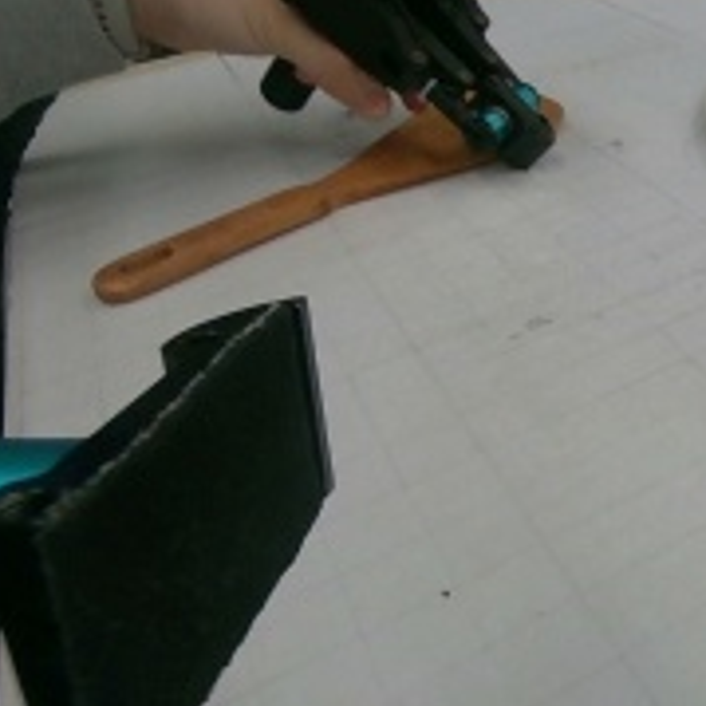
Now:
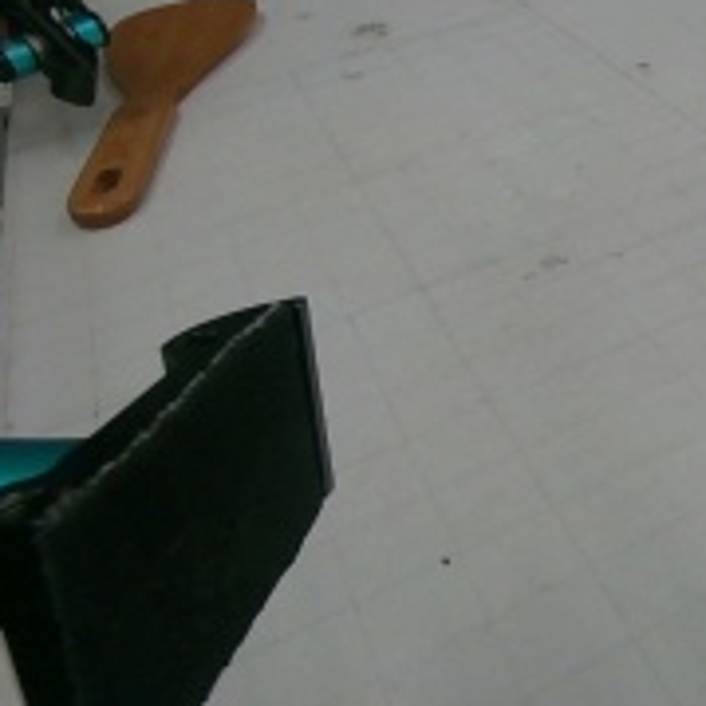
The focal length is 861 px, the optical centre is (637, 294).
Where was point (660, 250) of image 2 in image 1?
[637, 310]
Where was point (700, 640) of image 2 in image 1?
[681, 656]
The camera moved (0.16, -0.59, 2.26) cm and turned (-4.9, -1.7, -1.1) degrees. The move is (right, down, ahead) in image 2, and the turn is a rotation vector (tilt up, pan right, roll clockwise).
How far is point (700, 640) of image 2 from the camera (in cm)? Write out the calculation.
In image 1: (681, 656)
Lens distortion: small
Corrected for the turn = (681, 656) rotated by (4.9, 1.7, 1.1) degrees = (699, 574)
Disparity in y = 574 - 640 = -66 px
Pixels from centre = 574 - 294 = 280 px
Depth = (focal length · move down - pixels from centre · move ahead) / disparity = (861 · (-0.59) - 280 · 2.26) / (-66) = (-507.99 - 632.8) / (-66) = -1140.79 / (-66) = 17.3 cm
